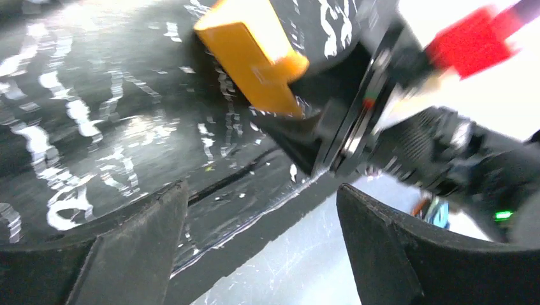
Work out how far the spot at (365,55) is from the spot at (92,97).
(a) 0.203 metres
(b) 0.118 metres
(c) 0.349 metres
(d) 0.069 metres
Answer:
(a)
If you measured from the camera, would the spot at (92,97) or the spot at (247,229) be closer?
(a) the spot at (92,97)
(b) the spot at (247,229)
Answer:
(a)
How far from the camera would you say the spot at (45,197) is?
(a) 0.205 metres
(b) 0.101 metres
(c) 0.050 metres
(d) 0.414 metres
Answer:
(a)
